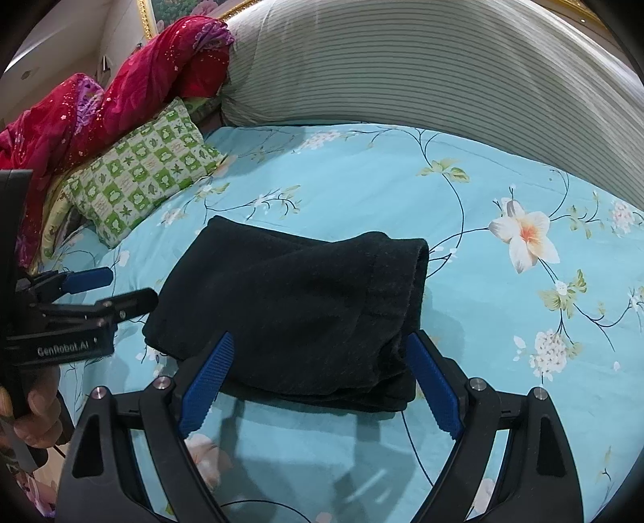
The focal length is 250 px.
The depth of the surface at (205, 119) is 598 millimeters.
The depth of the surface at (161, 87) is 370 millimeters.
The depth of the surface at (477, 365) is 164 millimeters.
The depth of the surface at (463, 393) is 69 millimeters.
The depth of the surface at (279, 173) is 401 millimeters.
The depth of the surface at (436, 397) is 80 millimeters.
